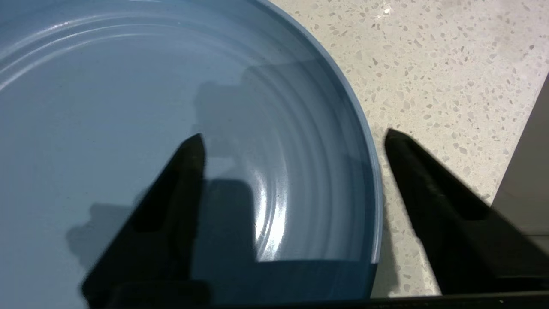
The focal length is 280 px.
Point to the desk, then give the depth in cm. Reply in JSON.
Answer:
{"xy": [437, 64], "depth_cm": 15.8}

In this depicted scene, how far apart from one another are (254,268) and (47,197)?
9.9 centimetres

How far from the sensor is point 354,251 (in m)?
0.116

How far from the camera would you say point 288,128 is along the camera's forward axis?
0.137m

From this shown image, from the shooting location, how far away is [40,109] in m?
0.136

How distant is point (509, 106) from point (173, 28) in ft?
0.620

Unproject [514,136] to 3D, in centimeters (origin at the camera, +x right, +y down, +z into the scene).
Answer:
(13.0, -1.2, 14.9)

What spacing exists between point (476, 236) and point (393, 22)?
0.135 metres

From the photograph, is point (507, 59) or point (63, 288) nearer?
point (63, 288)

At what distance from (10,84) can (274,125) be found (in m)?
0.136

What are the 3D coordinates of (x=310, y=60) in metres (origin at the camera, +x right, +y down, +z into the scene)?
(0.018, -0.047, 0.134)

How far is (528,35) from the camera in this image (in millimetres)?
165

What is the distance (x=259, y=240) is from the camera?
12.5cm

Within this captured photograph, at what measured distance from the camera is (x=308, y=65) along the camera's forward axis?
135 mm

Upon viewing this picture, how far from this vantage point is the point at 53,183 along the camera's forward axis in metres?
0.127

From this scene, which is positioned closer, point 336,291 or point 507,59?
point 336,291

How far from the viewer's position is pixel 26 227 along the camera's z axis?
0.399 feet
